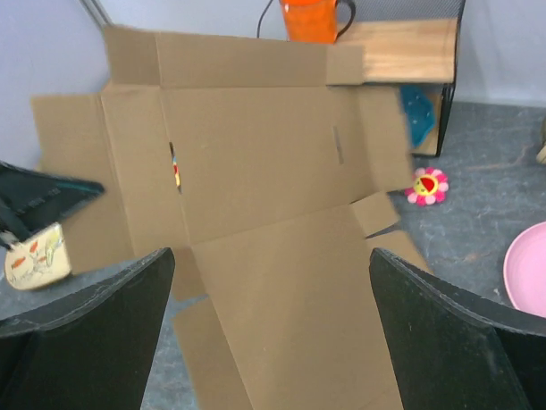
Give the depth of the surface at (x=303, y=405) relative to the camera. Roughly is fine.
36 cm.
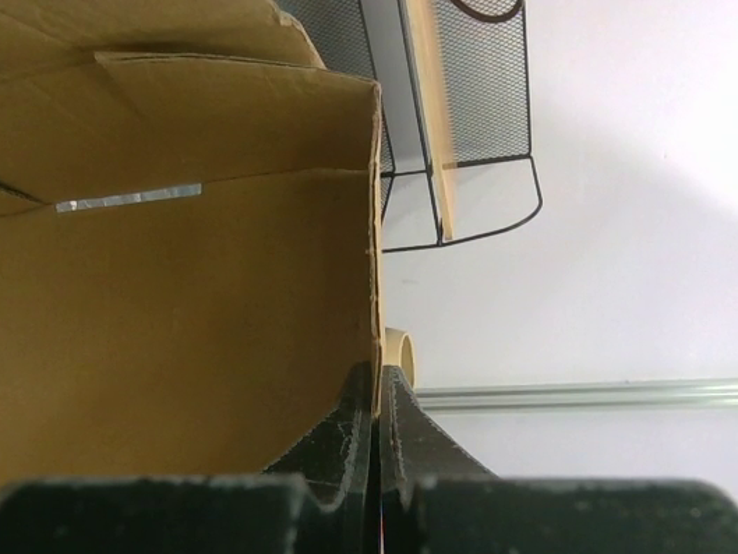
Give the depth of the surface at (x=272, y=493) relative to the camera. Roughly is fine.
3 cm.
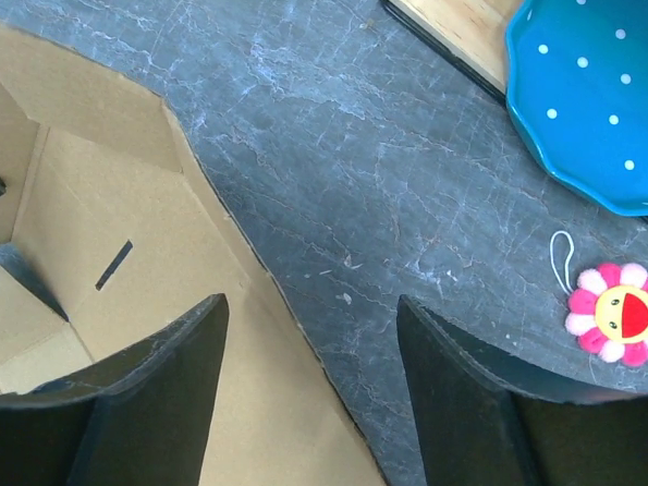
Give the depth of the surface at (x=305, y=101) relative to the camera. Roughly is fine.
31 cm.
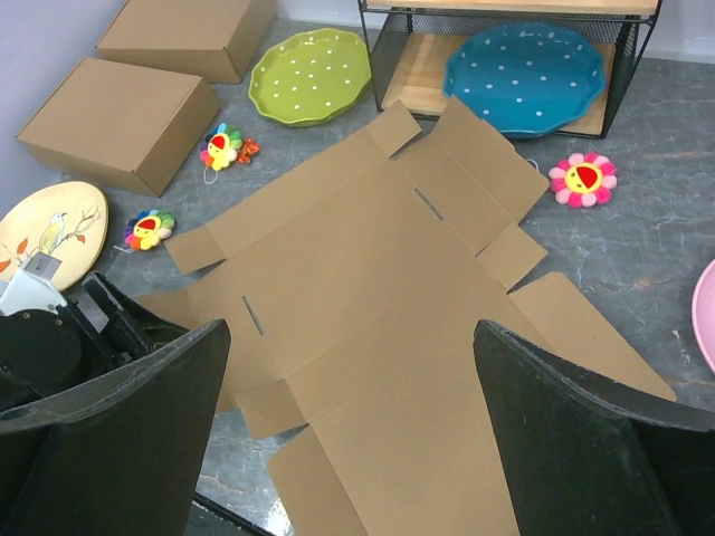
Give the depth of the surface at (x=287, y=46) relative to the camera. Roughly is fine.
70 cm.
